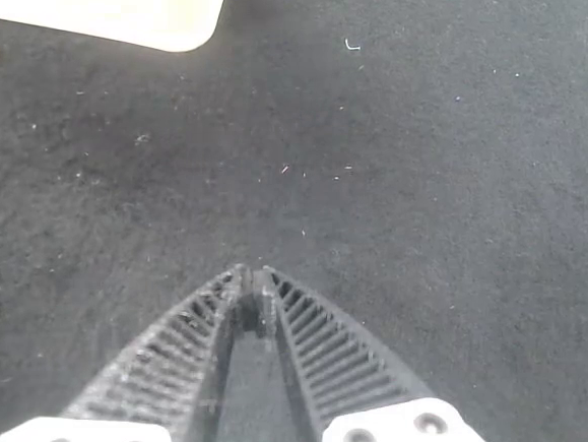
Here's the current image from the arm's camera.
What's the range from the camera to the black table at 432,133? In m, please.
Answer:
~0.200 m
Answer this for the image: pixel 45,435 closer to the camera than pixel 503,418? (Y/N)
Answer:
Y
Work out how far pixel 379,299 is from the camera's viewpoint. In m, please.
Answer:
~0.171 m
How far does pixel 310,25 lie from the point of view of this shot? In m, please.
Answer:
~0.219 m
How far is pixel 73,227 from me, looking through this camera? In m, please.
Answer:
~0.173 m
